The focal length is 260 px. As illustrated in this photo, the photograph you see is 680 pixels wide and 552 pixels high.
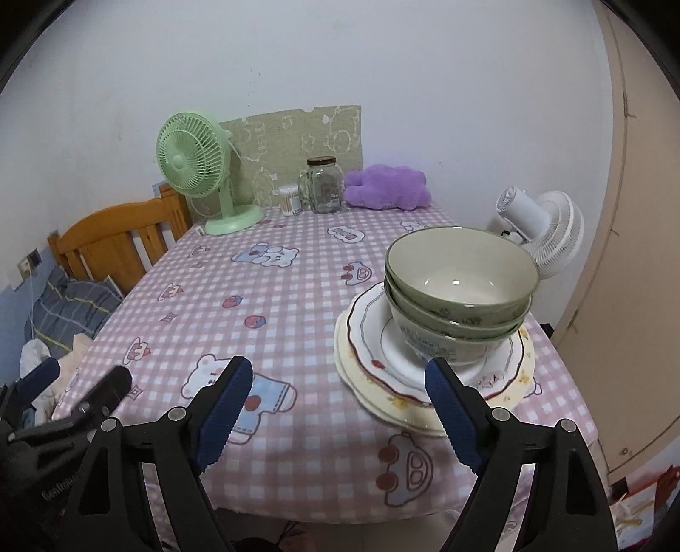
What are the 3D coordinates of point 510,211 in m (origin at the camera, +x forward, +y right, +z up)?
(0.559, 0.455, 0.211)

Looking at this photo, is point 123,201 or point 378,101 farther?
point 123,201

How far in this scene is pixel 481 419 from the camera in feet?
0.220

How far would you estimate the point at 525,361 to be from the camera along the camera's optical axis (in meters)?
0.197

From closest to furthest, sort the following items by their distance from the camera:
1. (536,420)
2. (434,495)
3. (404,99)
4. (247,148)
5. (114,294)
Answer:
1. (434,495)
2. (536,420)
3. (404,99)
4. (247,148)
5. (114,294)

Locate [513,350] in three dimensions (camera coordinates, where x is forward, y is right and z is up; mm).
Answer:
(204, 166, -56)

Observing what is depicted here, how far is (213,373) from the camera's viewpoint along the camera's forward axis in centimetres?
26.6

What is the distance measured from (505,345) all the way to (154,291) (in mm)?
550

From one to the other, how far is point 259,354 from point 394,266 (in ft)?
0.607

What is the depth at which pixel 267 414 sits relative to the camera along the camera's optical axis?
225 mm

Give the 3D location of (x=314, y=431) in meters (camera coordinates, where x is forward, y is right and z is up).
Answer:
(0.210, -0.021, -0.126)

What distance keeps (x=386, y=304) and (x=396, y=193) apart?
43.2cm

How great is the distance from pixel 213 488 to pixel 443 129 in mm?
869

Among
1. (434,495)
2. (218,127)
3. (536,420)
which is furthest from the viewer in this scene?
(218,127)

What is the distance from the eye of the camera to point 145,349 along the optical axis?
0.294 m

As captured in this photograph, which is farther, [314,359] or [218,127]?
[218,127]

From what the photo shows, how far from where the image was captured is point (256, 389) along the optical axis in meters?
0.250

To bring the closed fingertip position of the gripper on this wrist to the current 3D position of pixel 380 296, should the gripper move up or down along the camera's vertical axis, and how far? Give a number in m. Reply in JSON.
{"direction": "up", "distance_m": 0.031}

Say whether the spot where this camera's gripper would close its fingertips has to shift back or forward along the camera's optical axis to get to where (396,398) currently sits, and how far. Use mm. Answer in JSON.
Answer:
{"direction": "forward", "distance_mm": 53}

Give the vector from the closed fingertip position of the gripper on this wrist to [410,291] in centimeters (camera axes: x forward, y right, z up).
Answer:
(3.6, 4.6, 3.6)

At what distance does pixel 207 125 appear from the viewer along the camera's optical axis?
405 mm

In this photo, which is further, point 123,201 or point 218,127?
point 123,201

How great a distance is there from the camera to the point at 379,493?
15.9 cm

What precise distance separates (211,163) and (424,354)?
0.533 meters

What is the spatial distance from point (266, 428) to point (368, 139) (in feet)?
2.289

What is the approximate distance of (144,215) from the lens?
68.4cm

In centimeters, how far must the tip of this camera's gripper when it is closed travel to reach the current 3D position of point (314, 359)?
15.8
